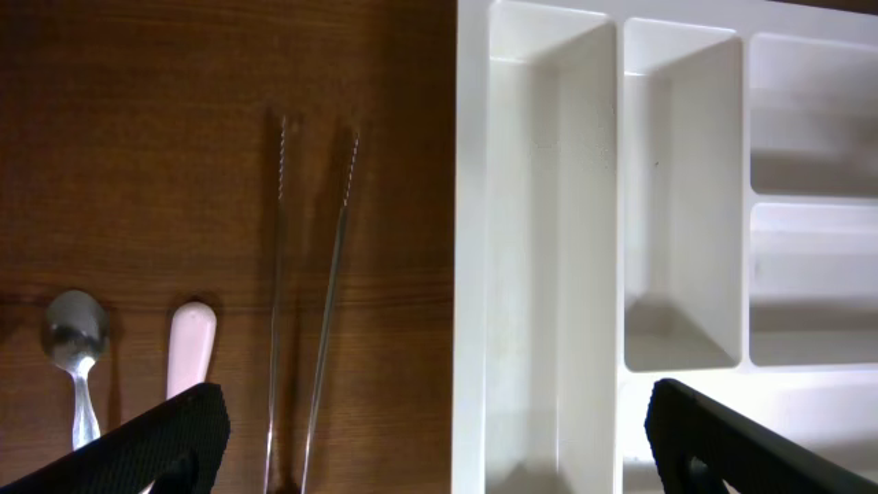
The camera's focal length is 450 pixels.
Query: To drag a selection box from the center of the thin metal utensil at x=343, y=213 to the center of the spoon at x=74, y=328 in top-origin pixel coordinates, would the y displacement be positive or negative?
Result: positive
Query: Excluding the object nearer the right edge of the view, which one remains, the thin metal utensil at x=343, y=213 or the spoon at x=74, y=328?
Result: the spoon
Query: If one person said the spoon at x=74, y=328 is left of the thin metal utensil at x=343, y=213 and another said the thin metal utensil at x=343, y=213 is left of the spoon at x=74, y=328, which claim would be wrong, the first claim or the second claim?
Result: the second claim
